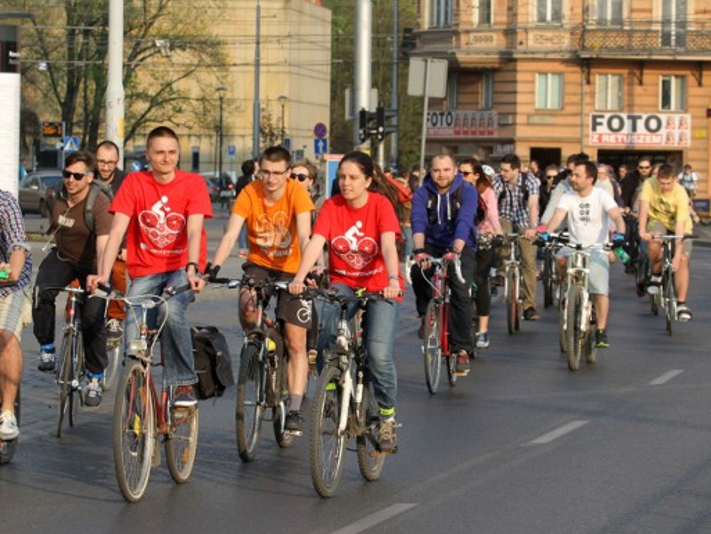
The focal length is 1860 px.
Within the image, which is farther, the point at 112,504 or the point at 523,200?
the point at 523,200

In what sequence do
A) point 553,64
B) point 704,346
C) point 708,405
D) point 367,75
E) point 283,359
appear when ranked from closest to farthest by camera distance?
point 283,359, point 708,405, point 704,346, point 367,75, point 553,64

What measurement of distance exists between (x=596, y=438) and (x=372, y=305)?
2.28m

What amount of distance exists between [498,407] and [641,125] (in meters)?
51.4

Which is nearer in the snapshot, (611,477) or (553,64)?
(611,477)

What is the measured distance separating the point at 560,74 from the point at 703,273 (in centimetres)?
3250

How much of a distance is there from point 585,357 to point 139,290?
301 inches

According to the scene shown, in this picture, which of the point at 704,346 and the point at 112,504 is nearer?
the point at 112,504

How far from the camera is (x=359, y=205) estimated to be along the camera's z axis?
1036cm

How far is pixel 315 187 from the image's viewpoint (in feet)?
79.1

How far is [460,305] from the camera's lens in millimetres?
15033

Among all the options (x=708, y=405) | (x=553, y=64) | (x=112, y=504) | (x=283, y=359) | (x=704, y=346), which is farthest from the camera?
(x=553, y=64)

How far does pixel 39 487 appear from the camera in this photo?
382 inches

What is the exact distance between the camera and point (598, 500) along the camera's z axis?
938cm

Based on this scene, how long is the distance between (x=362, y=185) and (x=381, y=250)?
1.23 ft

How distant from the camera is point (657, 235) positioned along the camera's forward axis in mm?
20076

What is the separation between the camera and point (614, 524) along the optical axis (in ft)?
28.4

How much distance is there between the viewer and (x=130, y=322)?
9723 mm

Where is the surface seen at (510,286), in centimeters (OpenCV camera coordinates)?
(163, 20, 1961)

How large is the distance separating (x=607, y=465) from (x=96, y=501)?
3.01 meters

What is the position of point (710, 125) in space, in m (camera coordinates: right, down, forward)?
(12.25, -4.88, 64.54)

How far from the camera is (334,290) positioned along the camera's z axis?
33.3ft

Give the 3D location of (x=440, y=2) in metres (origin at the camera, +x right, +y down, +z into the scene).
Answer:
(2.97, -9.31, 65.57)
